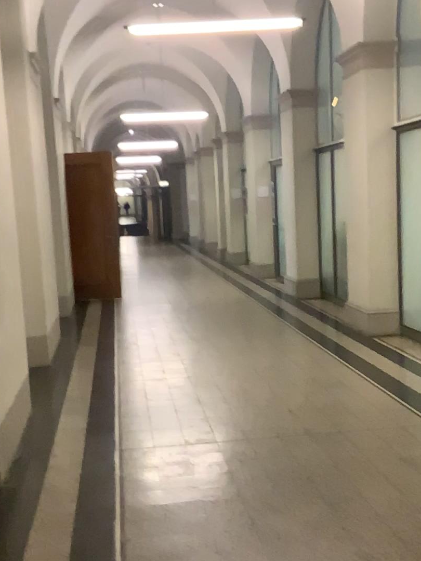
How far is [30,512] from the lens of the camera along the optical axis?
13.4 feet

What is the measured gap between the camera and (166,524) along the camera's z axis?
3.82 m

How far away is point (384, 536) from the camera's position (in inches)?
141

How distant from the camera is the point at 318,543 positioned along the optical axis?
353 cm

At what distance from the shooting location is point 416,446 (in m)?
4.76
